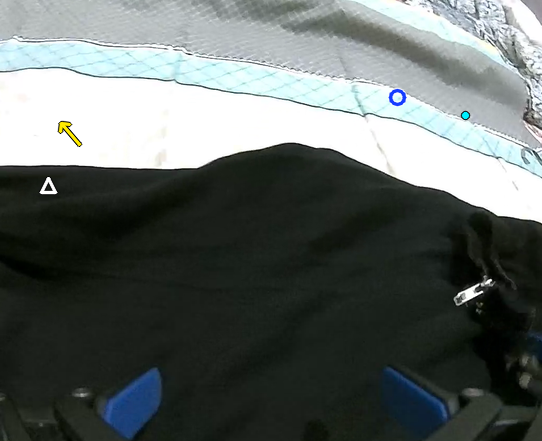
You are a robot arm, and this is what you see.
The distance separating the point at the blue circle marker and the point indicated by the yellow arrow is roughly 16.8 inches.
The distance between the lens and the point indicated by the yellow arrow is 12.4 inches.
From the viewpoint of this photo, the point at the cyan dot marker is 22.8 inches away.
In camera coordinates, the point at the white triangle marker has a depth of 8.5 inches.
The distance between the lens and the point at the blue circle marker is 20.7 inches.
